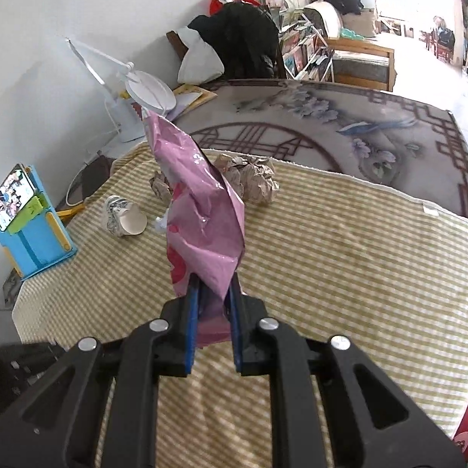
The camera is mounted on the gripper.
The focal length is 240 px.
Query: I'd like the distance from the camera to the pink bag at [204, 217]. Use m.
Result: 0.111 meters
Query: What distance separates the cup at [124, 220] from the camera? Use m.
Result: 0.338 meters
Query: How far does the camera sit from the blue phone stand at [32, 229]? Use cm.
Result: 36.4 centimeters
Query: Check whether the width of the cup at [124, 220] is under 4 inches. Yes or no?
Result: yes
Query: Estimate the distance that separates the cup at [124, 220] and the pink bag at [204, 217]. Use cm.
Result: 26.2 centimeters
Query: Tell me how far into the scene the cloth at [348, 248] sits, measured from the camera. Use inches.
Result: 9.4 inches
